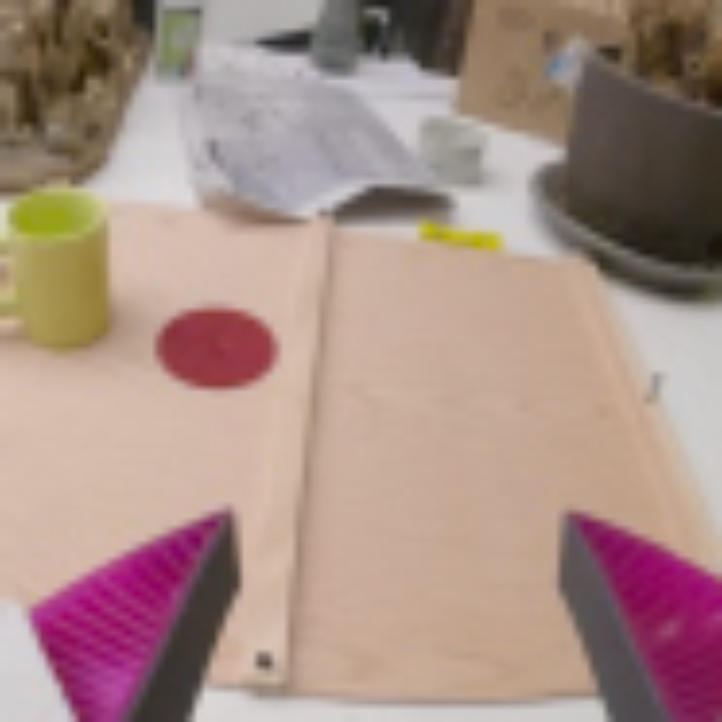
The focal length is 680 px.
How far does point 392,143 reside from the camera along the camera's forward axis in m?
0.82

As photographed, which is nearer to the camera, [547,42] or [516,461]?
[516,461]

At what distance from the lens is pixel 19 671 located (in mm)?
86

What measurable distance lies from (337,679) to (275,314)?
1.008 ft

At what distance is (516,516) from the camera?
0.43m

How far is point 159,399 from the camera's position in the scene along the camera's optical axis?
45.7 centimetres

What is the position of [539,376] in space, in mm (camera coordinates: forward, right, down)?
(538, 144, 15)

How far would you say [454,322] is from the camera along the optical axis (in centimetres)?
58.0

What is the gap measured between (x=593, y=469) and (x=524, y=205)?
16.40 inches

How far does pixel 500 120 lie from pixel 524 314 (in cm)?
51.2

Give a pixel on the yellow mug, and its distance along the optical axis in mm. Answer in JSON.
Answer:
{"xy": [50, 267], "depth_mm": 427}

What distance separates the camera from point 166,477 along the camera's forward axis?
1.341 ft

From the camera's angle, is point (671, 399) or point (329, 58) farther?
point (329, 58)

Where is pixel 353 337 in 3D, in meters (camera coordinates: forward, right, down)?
(0.543, -0.007, -0.018)

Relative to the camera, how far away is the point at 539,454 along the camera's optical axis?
18.60 inches

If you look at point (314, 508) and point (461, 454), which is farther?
point (461, 454)

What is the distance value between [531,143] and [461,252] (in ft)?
1.27

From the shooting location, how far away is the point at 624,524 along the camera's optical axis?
42.9 centimetres
